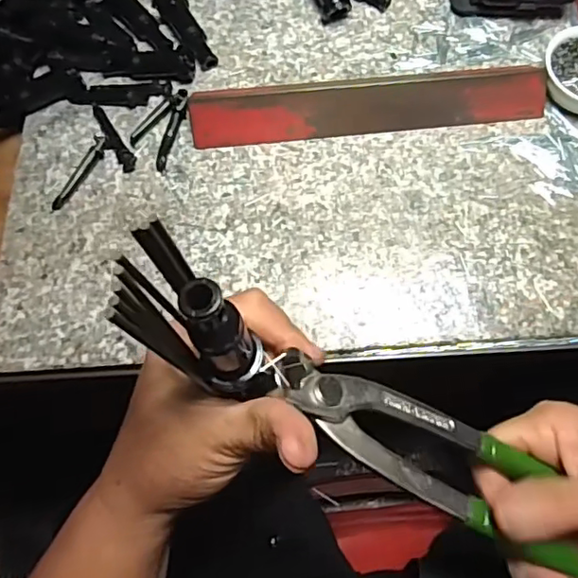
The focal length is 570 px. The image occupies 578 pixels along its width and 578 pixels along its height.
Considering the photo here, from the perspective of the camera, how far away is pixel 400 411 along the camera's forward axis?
0.835 feet

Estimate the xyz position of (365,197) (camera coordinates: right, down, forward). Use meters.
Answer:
(0.055, -0.066, 0.390)

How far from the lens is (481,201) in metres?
0.383

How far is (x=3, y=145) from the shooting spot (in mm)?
450

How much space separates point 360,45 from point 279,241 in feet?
0.595

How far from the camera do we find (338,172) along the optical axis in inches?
15.64

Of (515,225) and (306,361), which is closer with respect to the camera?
(306,361)

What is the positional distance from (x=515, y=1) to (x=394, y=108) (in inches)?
5.68

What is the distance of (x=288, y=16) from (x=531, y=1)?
0.198 meters

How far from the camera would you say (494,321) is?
0.356m

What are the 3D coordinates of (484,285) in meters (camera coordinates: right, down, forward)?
(0.131, -0.004, 0.365)

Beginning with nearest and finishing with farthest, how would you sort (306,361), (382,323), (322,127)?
(306,361), (382,323), (322,127)

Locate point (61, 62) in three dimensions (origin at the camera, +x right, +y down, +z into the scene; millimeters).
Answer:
(-165, -169, 424)

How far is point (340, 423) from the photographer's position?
24.3 centimetres

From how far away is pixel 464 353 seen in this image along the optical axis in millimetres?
356

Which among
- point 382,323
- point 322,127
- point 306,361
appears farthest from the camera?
point 322,127

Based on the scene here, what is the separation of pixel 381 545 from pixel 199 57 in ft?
1.514

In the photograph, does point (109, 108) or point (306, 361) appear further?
point (109, 108)

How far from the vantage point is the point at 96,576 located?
0.269 meters

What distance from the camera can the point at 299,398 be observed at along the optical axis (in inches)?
9.34

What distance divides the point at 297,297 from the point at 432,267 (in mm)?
92

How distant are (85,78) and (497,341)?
354mm

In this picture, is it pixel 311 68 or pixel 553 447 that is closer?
pixel 553 447
